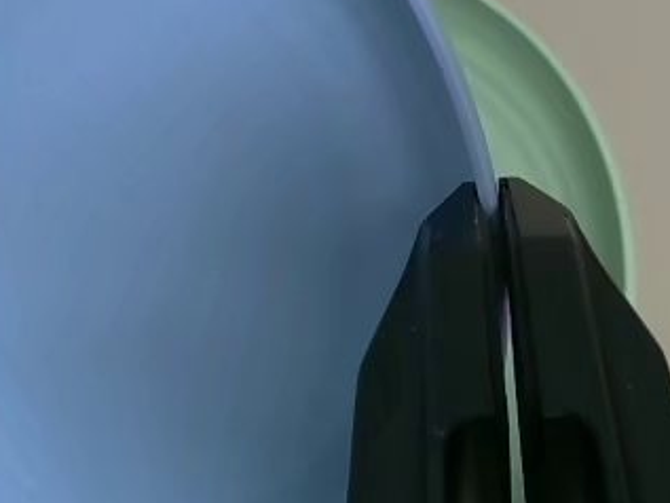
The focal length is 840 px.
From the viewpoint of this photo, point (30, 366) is 18.6 centimeters away.
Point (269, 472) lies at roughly 16.9 centimeters from the camera.
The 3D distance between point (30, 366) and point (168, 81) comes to 7.1 centimeters.
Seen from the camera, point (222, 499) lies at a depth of 17.4 centimeters.
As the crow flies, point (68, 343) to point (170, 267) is 3.0 centimeters.
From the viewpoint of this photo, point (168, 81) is 15.6 centimeters away.
